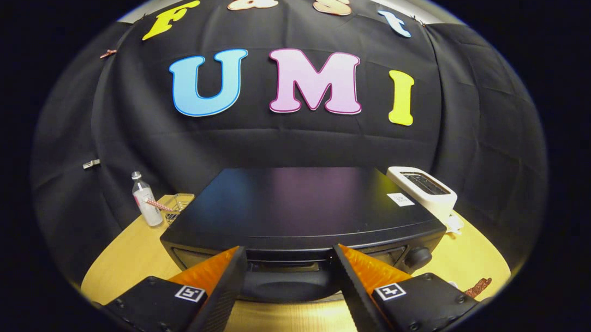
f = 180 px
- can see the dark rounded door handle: Yes.
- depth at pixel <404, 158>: 749 millimetres.
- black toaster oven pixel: <294, 203>
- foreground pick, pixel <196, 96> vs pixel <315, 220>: Pixel <315, 220>.
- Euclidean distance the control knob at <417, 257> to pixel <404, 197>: 104 millimetres.
